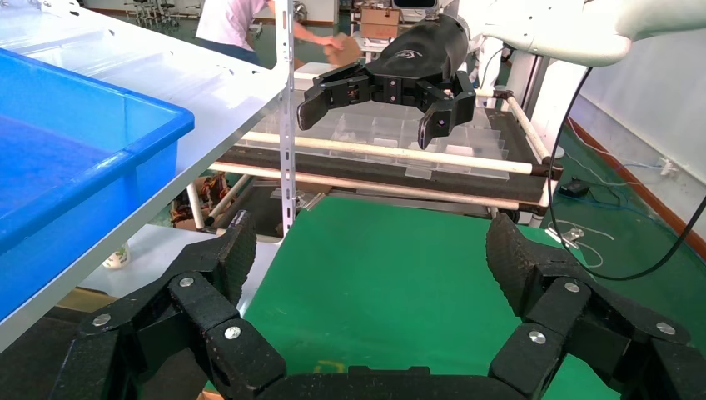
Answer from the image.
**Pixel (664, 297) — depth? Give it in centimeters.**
171.6 centimeters

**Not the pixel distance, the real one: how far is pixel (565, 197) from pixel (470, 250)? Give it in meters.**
2.044 meters

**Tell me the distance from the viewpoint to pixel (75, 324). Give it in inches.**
23.1 inches

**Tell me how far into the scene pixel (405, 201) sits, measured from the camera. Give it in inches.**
40.7 inches

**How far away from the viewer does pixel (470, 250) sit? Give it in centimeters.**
69.3 centimeters

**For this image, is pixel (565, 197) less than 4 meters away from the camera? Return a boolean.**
True

